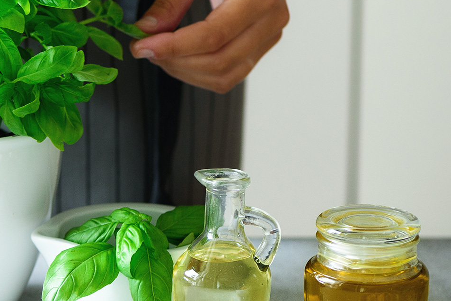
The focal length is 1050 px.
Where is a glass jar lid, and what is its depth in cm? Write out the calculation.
Location: (367, 225)
Opposite edges: (315, 223), (420, 226)
Size in pixels = √((420 − 315)² + (226 − 223)²) = 105 px
True size ≈ 6.7 cm
Distance from the camera = focal length × true size / size in pixels = 1050 × 6.7 / 105 = 67.0 cm
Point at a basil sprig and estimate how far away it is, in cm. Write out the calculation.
Location: (120, 259)
Opposite edges: (43, 285), (201, 231)
Size in pixels = √((201 − 43)² + (285 − 231)²) = 167 px
True size ≈ 10.8 cm
Distance from the camera = focal length × true size / size in pixels = 1050 × 10.8 / 167 = 67.9 cm
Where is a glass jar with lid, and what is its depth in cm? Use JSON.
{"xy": [362, 282], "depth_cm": 64.7}
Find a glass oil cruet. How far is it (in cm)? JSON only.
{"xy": [224, 284], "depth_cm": 67.0}
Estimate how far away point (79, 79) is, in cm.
70.2
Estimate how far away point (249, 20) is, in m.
0.88
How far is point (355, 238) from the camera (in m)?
0.65
